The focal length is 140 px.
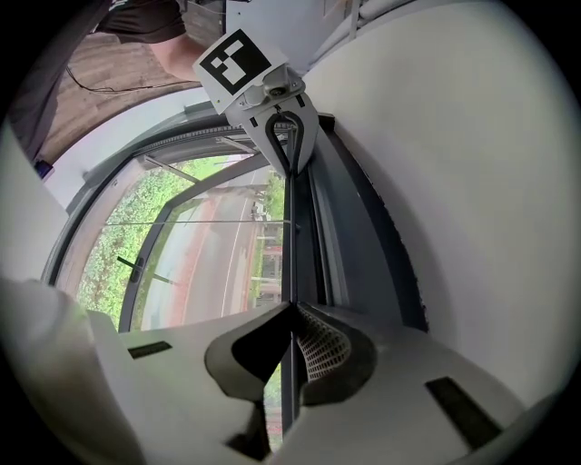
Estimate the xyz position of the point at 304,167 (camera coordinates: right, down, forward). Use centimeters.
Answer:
(1.7, -9.9, 18.9)

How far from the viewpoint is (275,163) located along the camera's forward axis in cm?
18.6

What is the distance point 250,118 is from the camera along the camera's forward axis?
0.142 meters

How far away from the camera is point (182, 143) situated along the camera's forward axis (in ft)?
1.186

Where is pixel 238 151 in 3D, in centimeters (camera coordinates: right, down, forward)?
(-19.8, -30.5, 43.2)

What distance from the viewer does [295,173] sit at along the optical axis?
0.191 metres

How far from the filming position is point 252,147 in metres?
0.416

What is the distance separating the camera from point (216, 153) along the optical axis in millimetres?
433

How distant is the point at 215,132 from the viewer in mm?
349

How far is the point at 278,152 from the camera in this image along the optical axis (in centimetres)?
17.5

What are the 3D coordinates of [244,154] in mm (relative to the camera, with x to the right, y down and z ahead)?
(-177, -294, 443)

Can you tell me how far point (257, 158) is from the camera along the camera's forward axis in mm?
443
